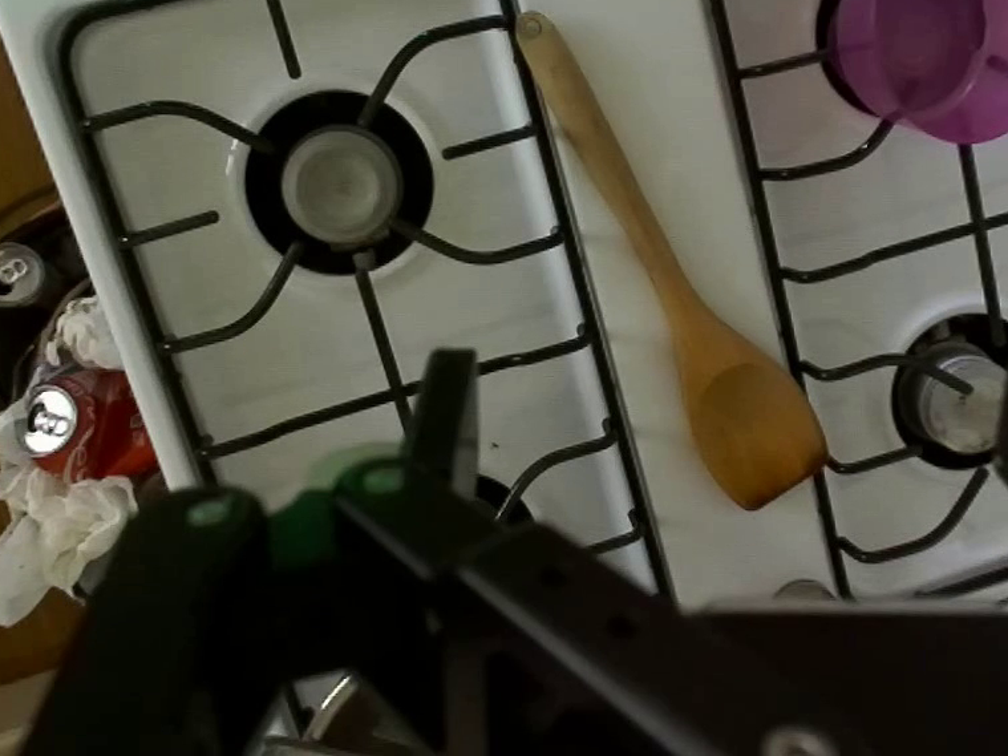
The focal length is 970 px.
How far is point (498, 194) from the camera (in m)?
0.54
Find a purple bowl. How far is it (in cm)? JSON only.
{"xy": [952, 7], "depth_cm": 53.2}
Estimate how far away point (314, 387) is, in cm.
54.8
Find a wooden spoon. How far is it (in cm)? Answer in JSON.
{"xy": [758, 435], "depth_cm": 55.6}
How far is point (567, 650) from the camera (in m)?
0.08
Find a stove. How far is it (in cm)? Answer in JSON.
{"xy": [339, 213], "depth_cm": 52.4}
